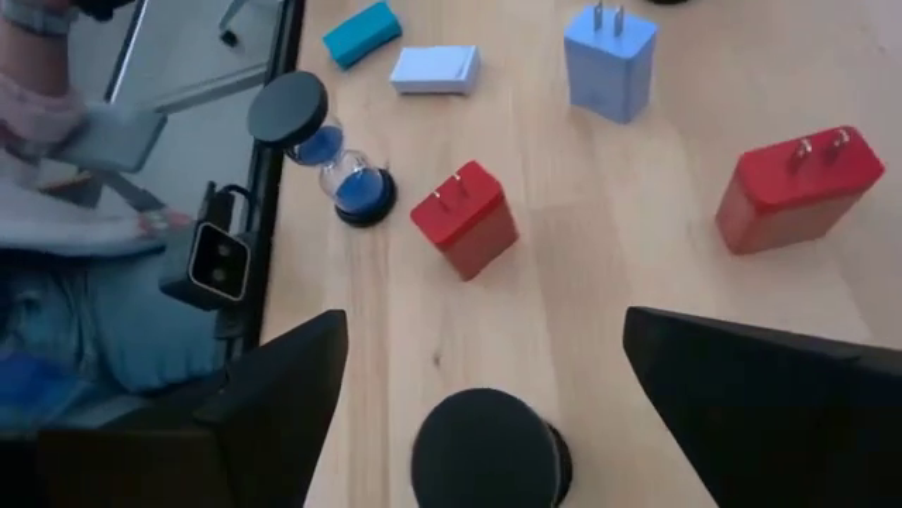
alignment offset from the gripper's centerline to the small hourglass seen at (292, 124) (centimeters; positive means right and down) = -9, -4
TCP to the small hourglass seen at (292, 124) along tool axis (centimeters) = 14
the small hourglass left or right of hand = left
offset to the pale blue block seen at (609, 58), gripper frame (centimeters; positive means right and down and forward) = 8, -7, 17
